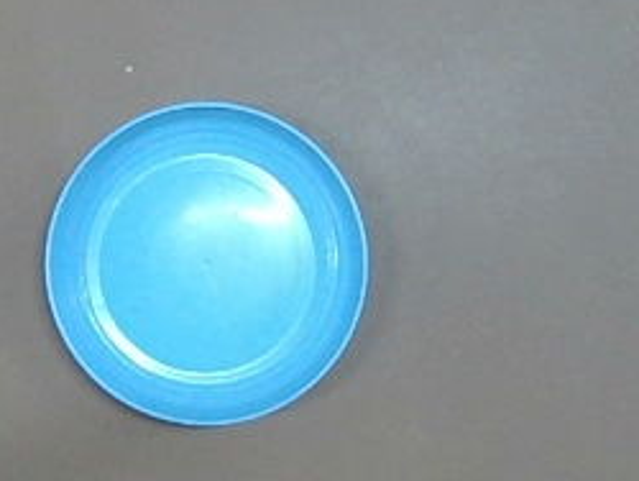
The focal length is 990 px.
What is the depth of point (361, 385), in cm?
62.3
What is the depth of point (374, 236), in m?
0.621
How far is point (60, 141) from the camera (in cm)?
62.6
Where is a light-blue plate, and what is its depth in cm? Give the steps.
Position in the image: (205, 257)
Opposite edges: (207, 103), (207, 423)
Size in the image = 423 − 103 = 320 px
Real size ≈ 19.8 cm
Distance = focal length × real size ÷ size in the image = 990 × 19.8 ÷ 320 = 61.3 cm
